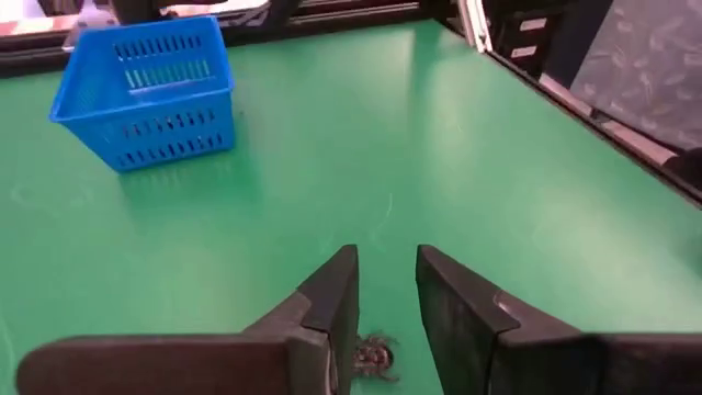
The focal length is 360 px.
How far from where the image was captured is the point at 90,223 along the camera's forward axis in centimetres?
23.5

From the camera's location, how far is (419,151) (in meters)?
0.294

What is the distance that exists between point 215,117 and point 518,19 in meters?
0.472

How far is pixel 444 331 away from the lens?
0.081 metres

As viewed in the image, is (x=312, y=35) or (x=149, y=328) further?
(x=312, y=35)

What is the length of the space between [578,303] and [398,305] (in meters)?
0.102

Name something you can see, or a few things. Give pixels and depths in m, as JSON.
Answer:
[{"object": "tiny black spider trinket", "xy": [373, 359], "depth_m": 0.176}]

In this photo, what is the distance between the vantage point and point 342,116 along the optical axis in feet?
1.073

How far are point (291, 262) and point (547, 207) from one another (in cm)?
18.2

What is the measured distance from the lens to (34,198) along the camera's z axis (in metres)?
0.250

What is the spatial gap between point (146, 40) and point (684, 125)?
188.9cm

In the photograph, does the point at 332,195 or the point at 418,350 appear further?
the point at 332,195

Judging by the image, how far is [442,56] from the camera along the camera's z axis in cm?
42.1

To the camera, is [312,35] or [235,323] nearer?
[235,323]

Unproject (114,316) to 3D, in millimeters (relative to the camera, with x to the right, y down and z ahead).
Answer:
(-130, 63, 190)

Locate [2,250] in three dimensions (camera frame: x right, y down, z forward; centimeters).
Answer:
(-21.8, 3.1, 21.8)

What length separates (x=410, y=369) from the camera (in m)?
0.173

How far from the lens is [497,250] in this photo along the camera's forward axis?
22.4 centimetres
